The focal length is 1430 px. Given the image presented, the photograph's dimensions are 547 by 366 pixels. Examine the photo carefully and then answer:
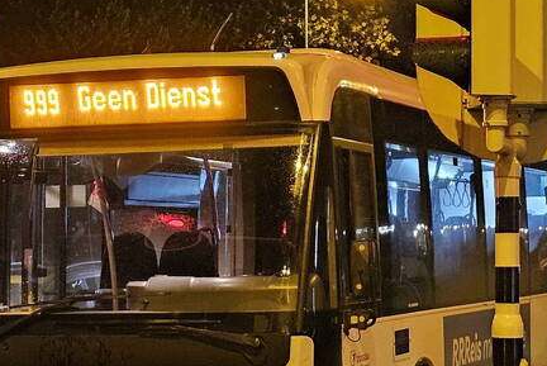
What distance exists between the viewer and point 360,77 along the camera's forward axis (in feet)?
30.9

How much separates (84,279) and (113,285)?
22 cm

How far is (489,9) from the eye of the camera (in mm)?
5958

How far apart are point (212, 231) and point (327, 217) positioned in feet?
2.27

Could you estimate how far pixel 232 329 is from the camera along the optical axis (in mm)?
8292

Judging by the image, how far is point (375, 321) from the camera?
913 cm

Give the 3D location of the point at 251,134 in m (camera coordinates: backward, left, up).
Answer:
(-8.60, 0.13, 0.29)

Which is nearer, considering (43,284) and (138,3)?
(43,284)

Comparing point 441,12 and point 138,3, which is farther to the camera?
point 138,3

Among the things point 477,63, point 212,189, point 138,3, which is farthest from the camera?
point 138,3

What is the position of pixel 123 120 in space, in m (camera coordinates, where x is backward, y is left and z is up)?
(-8.87, 0.93, 0.38)

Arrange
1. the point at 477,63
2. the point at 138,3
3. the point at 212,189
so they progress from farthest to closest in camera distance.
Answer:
1. the point at 138,3
2. the point at 212,189
3. the point at 477,63

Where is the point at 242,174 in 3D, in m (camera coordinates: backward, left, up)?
(-8.57, 0.19, 0.05)

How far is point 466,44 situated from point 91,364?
11.6ft

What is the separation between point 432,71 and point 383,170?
3.63 m

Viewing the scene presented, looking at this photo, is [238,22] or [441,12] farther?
[238,22]

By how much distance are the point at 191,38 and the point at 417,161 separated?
2026 centimetres

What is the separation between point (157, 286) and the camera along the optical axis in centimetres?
859

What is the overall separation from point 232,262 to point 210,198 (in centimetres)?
41

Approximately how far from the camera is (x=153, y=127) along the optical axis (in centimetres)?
880

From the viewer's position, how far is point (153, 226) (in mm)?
8694

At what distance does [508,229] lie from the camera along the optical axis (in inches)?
238

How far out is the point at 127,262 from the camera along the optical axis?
8751 mm
